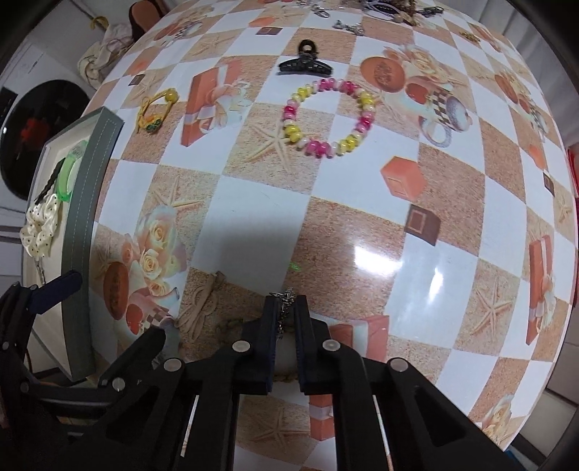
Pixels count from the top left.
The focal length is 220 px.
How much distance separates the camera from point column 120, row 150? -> 16.8 cm or so.
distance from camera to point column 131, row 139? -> 16.6 cm from the camera.
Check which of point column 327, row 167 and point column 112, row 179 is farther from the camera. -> It's point column 112, row 179.
